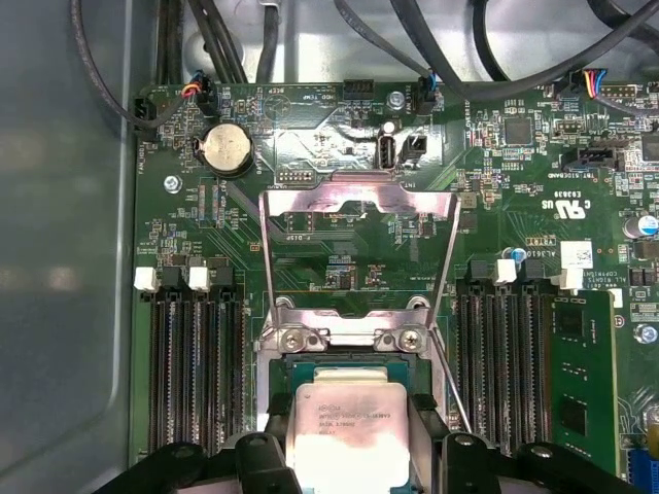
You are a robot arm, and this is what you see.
front-most of the cpu cover seen at (350, 197), the surface at (181, 78): The cpu cover seen at (350, 197)
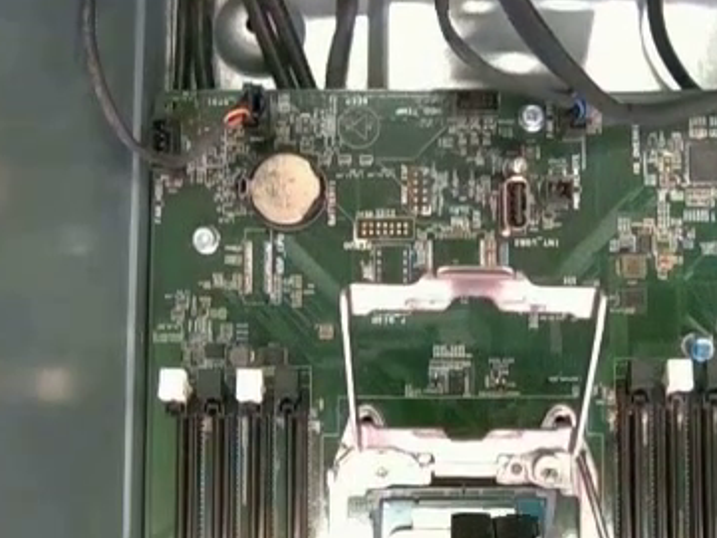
front-most of the surface at (32, 451), the cpu cover seen at (473, 292): The surface at (32, 451)
